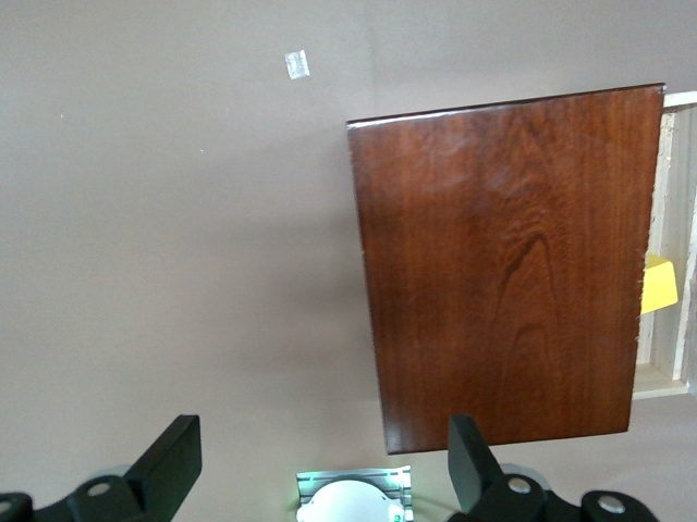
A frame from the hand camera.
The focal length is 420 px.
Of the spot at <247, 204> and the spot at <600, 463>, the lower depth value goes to the spot at <247, 204>.
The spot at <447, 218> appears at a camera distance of 36.7 cm.
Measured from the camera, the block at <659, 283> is 43.3 cm away.
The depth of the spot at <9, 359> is 65.8 cm.
